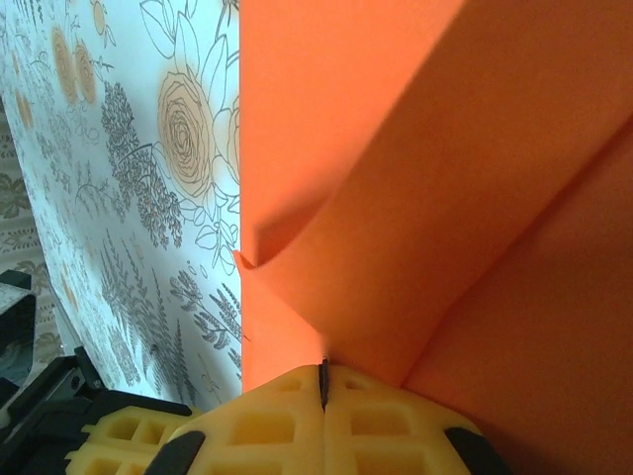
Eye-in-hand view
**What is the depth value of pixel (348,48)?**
The distance between the lens and pixel (348,48) is 6.4 centimetres.

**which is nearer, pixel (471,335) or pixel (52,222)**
Between pixel (471,335) and pixel (52,222), the one more in the foreground is pixel (471,335).

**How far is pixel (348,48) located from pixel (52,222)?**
A string stretched from pixel (348,48) to pixel (52,222) would measure 43.9 centimetres.

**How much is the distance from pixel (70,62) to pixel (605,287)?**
The straight-line distance between pixel (70,62) and pixel (605,287) is 24.7 centimetres.

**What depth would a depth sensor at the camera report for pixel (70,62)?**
Measured from the camera, pixel (70,62) is 20.1 centimetres away.

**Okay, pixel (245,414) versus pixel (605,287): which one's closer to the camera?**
Between pixel (245,414) and pixel (605,287), the one more in the foreground is pixel (605,287).

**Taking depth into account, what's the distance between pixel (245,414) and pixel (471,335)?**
The distance separating pixel (245,414) and pixel (471,335) is roughly 4.1 centimetres.

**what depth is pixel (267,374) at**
The z-distance from the camera to pixel (267,374) is 11.5 centimetres.

